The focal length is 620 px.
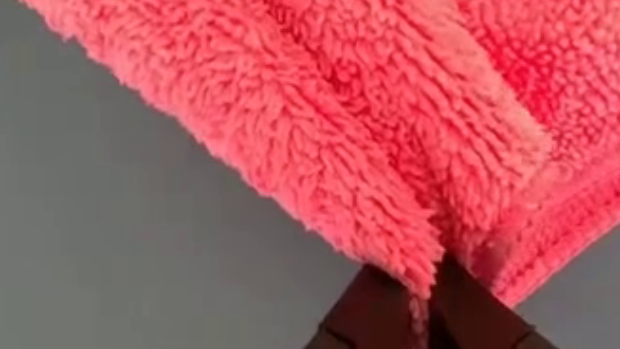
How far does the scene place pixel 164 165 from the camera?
0.14m

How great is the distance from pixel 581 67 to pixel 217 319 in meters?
0.10

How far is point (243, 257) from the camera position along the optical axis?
14.2cm

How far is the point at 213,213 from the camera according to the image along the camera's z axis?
143mm

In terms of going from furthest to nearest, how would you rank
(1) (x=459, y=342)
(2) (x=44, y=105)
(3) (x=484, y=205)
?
1. (2) (x=44, y=105)
2. (3) (x=484, y=205)
3. (1) (x=459, y=342)

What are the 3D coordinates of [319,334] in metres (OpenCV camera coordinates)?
(0.001, 0.019, 0.073)

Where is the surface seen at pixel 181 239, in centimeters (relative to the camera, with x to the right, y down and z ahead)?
(-3.0, 1.5, 14.6)

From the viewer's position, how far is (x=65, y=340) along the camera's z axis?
0.16 meters

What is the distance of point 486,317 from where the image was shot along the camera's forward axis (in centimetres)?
7.6

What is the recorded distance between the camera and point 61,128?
5.94 inches

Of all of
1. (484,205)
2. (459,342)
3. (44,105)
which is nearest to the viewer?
(459,342)

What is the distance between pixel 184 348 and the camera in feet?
0.48

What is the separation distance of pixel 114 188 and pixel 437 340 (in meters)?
0.10

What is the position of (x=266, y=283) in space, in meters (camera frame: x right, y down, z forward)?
(-0.010, 0.025, 0.141)

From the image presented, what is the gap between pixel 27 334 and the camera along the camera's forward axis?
0.16 m

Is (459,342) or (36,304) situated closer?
(459,342)

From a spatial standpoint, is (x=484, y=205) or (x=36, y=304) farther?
(x=36, y=304)

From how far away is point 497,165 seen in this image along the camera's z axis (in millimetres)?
102

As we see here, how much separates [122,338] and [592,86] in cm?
12.0

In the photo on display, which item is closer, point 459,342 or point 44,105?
point 459,342

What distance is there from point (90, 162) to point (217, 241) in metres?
0.04

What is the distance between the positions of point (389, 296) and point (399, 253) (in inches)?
0.50
